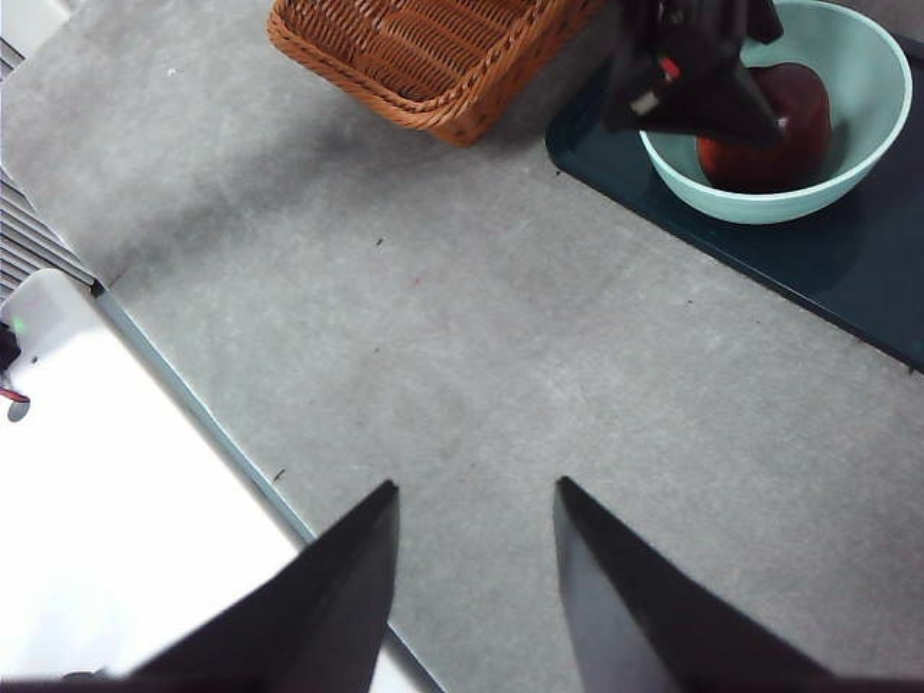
If this photo were cropped to just its right half, would most of the bowl at (x=855, y=57) survive the crop?
Yes
Which way should the camera turn, left or right, for the dark tray at (x=848, y=260) to still be visible after whatever is at the centre of the current view has left the frame?
Right
After a pan to centre the dark tray at (x=848, y=260) that goes twice as far as needed, on which side of centre does the dark tray at (x=848, y=260) end up, left or right?
Left
